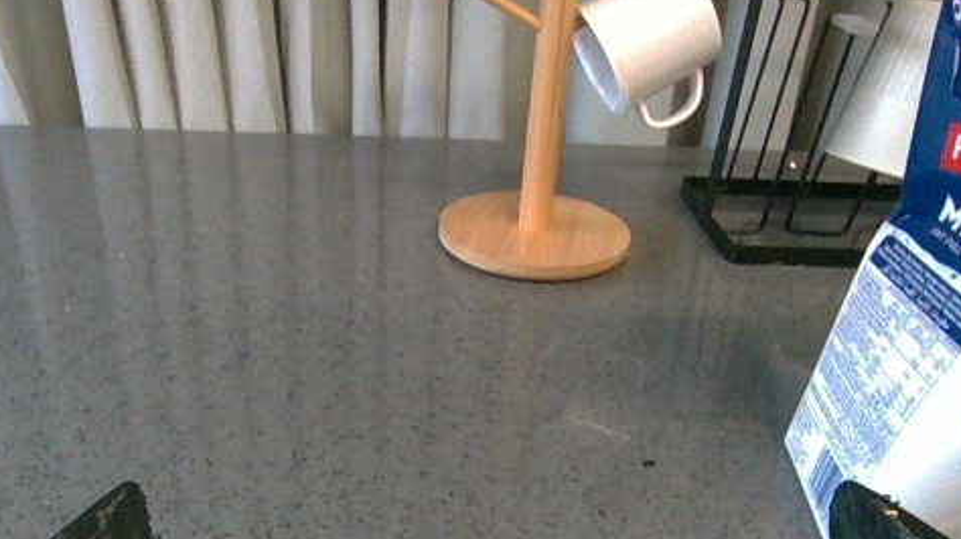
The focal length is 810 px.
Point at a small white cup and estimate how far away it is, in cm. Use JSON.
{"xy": [647, 39], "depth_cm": 45.3}
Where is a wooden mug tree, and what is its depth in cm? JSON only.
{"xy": [546, 51], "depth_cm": 47.0}
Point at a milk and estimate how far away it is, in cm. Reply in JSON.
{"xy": [953, 270], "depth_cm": 26.3}
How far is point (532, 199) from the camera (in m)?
0.52
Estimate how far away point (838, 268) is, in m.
0.53
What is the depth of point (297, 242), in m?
0.53
